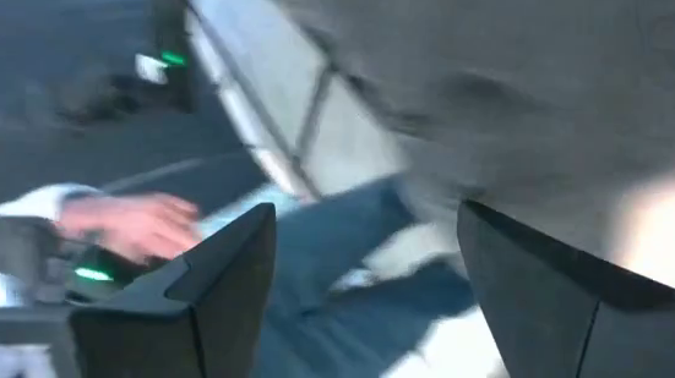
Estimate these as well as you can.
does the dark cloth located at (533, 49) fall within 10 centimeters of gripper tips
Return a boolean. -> True
